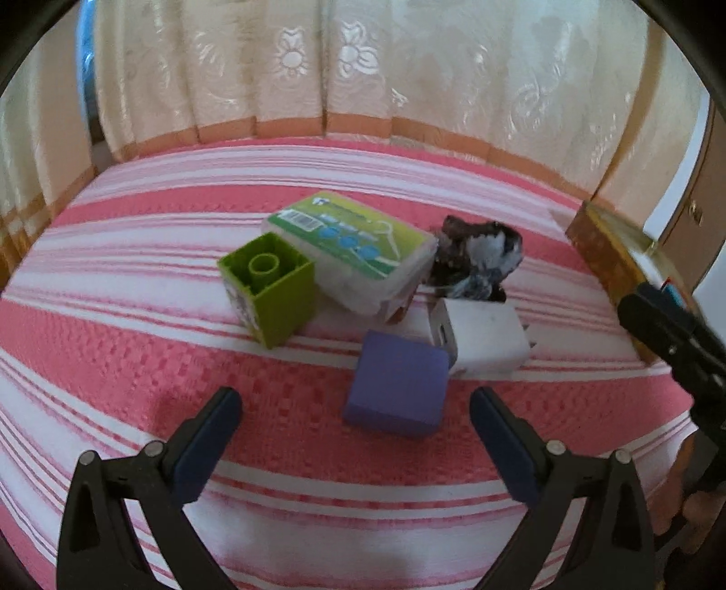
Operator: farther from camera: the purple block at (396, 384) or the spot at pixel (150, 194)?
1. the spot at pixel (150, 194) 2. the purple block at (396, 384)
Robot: 1
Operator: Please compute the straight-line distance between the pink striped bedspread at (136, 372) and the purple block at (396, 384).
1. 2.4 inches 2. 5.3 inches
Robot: 2
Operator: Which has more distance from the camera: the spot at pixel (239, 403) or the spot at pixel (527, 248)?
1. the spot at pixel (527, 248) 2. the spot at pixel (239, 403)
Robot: 1
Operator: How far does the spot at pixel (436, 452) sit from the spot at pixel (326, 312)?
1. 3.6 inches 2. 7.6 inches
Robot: 1
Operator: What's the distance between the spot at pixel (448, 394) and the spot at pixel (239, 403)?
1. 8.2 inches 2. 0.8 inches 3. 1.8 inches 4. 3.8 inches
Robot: 4
